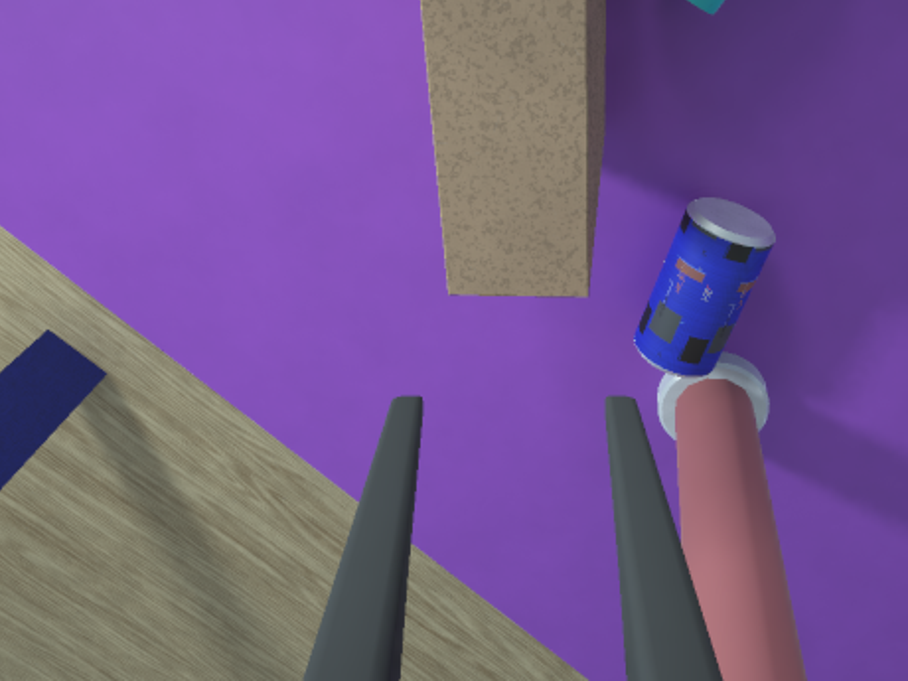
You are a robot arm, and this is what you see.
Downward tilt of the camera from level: 57°
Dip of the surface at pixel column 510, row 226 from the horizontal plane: 0°
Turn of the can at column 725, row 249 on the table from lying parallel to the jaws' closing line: 75°
